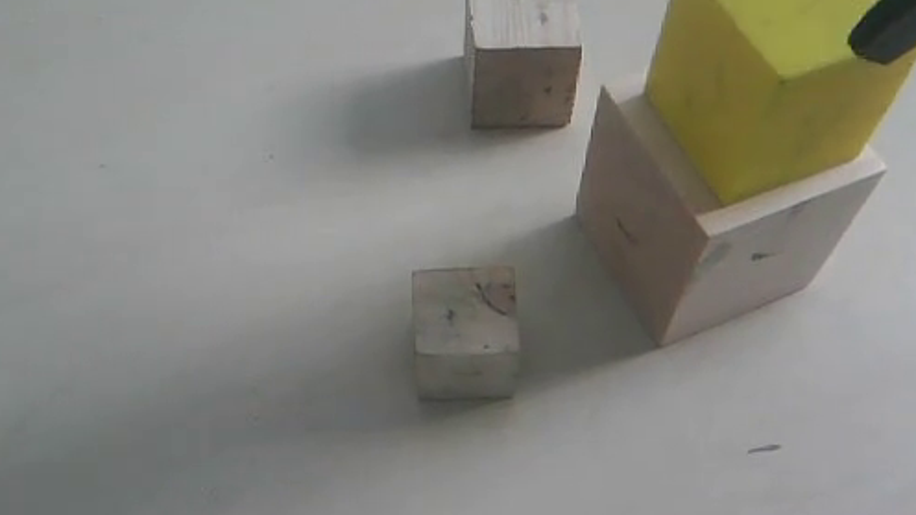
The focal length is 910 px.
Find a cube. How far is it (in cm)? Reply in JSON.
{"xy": [759, 87], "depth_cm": 28.4}
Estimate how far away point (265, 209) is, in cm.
41.1
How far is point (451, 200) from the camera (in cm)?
42.1
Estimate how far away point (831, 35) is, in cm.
28.2
